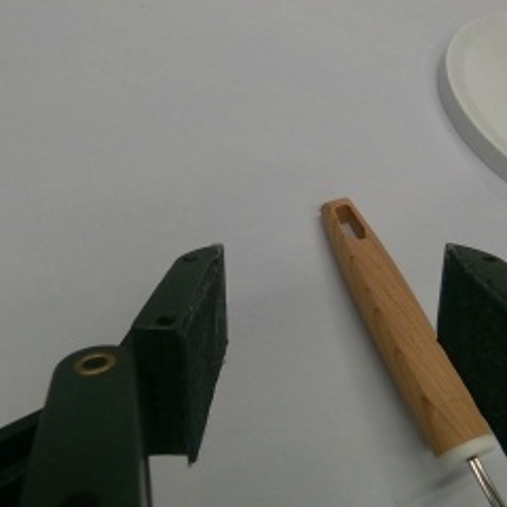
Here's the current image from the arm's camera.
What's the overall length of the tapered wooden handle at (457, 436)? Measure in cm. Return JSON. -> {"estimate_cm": 11.5}
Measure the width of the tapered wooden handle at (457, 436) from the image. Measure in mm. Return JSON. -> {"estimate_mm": 21}
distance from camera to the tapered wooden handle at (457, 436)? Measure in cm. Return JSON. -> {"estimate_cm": 14.9}
